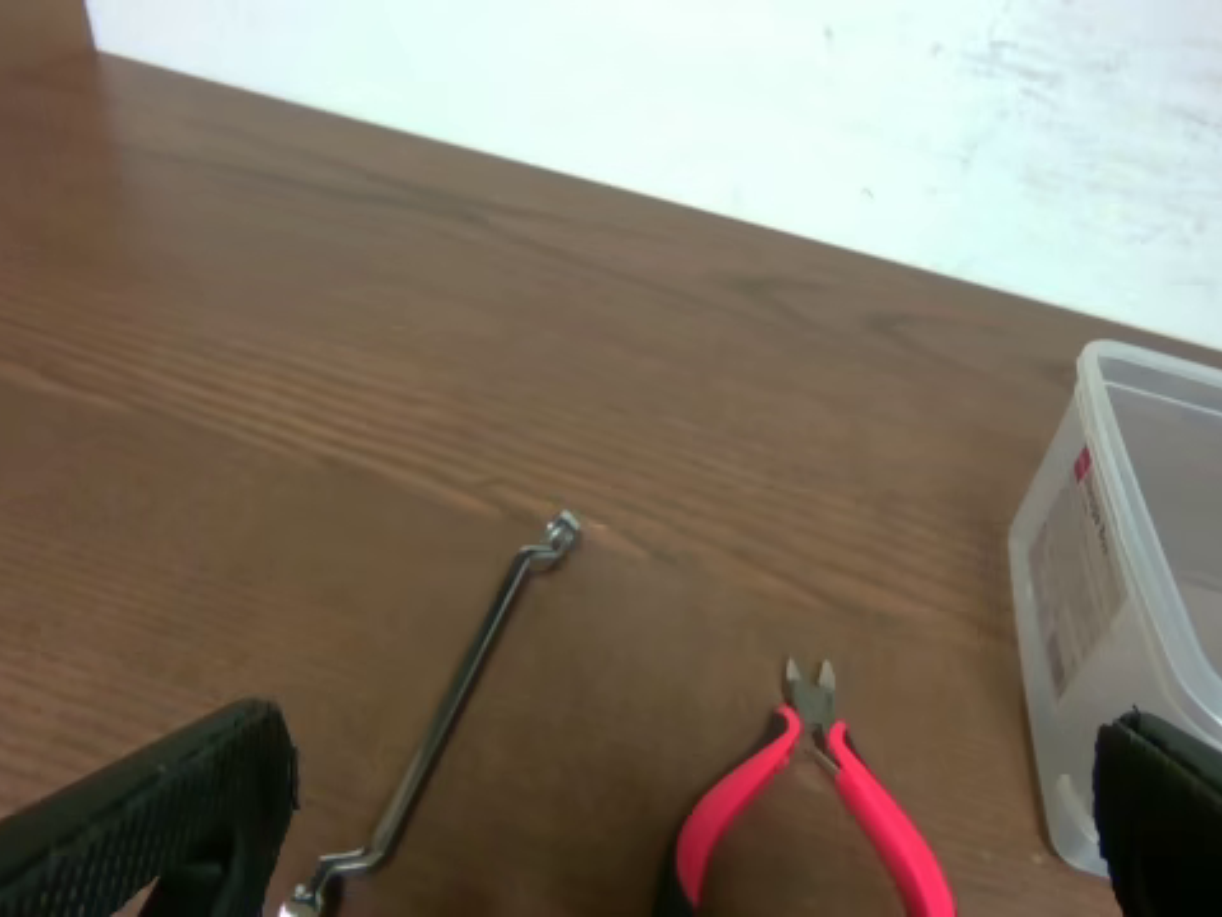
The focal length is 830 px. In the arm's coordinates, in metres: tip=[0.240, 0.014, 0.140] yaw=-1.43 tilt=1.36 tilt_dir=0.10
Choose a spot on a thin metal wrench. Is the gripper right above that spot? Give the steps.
Thin metal wrench: at (469, 689)
Spot straight below the gripper: below the picture
Offset right in the picture ~ -0.046 m
Offset up in the picture ~ 0.112 m
Picture right, in the arm's axes = (cos(yaw), sin(yaw)) = (cos(-1.43), sin(-1.43)) = (0.140, -0.990)
Picture up, in the arm's axes = (-sin(yaw), cos(yaw)) = (0.990, 0.140)
Move = offset right * picture right + offset up * picture up = -0.046 * (0.140, -0.990) + 0.112 * (0.990, 0.140) = (0.104, 0.061) m
New position = tip + move = (0.240, 0.014) + (0.104, 0.061) = (0.344, 0.075) m
Length of the move = sqrt(0.104**2 + 0.061**2) = 0.121 m
Lined up (within 0.02 m)? 0.121 >= 0.02, so no
